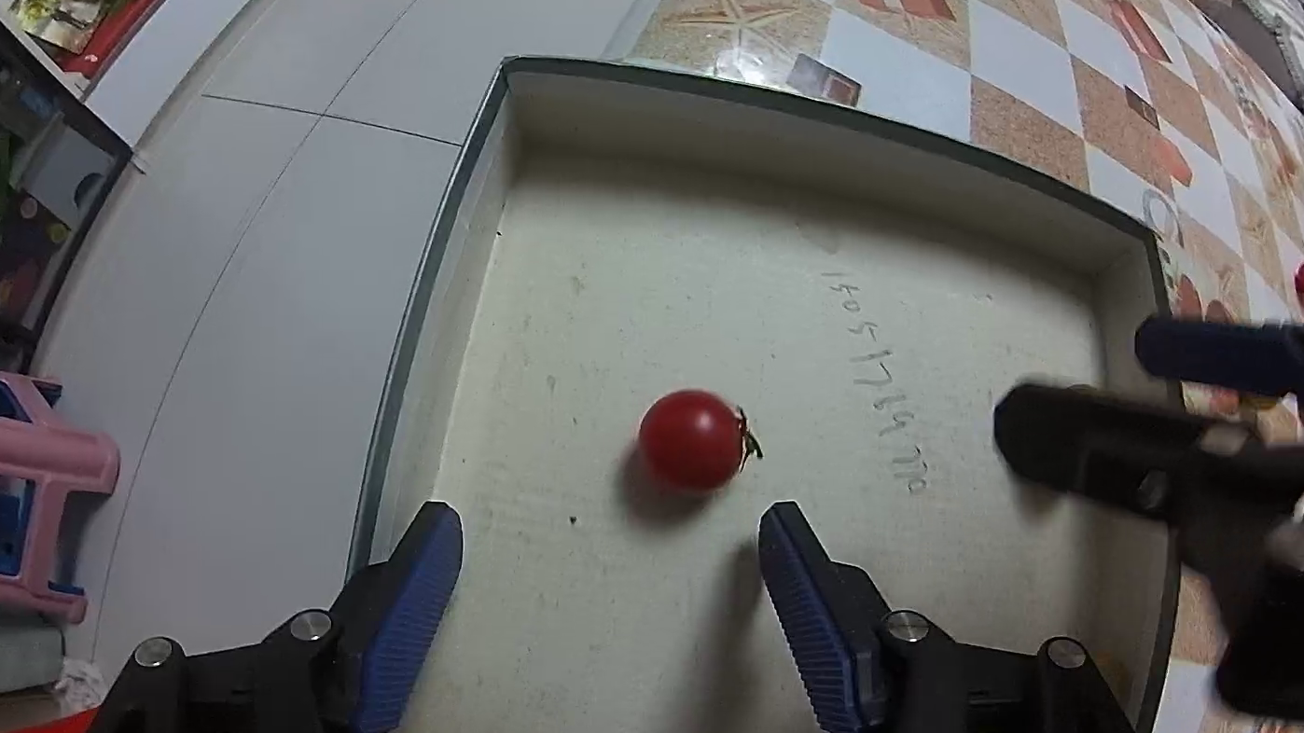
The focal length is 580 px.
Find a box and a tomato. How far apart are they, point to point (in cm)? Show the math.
Box: at (792, 305), depth: about 14.6 cm
Tomato: at (691, 440), depth: about 11.9 cm
Gap across the image: about 4.4 cm
Depth gap = 14.6 - 11.9 = 2.7 cm
Distance = sqrt(gap across the image^2 + depth gap^2) = sqrt(4.4^2 + 2.7^2) = 5.2 cm
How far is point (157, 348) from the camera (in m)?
0.781
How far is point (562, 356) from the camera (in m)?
0.144
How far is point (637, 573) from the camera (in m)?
0.128
